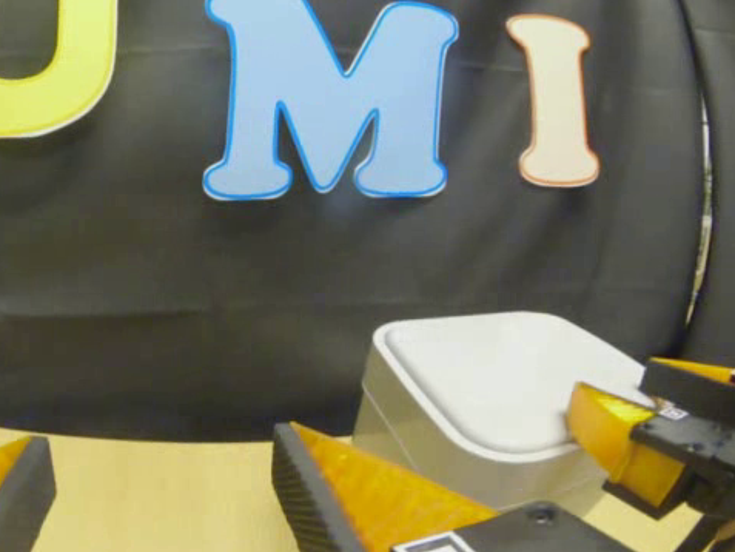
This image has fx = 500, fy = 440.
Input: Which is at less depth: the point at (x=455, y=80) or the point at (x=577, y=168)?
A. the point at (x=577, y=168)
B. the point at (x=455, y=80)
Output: B.
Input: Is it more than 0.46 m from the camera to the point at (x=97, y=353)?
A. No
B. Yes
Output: B.
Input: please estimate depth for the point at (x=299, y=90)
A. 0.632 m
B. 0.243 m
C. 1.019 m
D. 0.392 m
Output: A.
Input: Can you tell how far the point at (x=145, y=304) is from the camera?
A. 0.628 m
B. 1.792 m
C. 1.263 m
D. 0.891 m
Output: A.
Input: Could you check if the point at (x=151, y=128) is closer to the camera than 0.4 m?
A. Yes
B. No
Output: B.
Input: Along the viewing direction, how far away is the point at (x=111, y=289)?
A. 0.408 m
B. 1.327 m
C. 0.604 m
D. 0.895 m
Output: C.
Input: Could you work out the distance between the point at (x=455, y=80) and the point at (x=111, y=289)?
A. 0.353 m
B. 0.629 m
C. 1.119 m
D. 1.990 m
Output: B.
